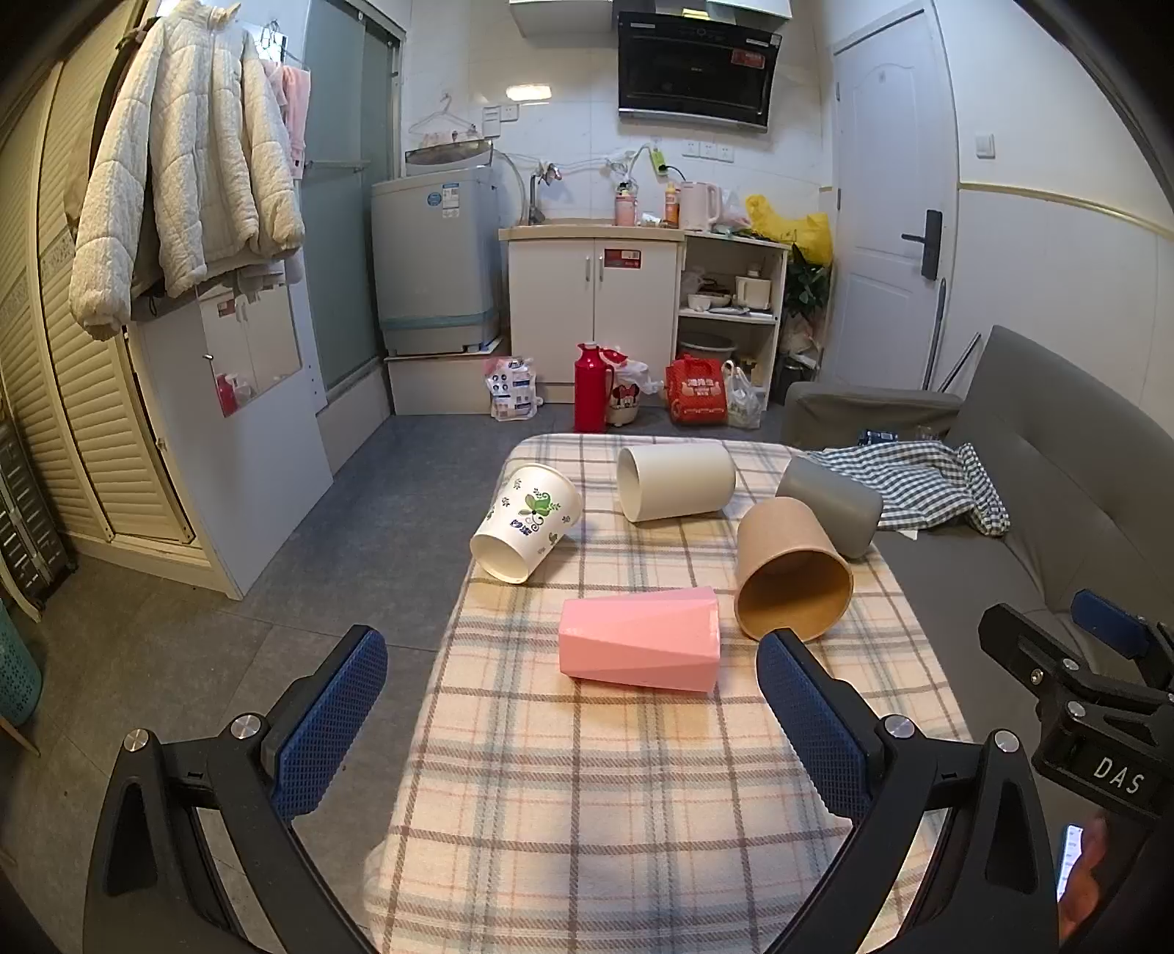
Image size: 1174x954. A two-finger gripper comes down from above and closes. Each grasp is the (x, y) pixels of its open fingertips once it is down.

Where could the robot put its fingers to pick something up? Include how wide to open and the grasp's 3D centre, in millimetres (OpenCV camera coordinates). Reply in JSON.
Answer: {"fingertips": [[481, 511], [578, 536]], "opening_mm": 90, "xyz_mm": [-36, 17, 371]}

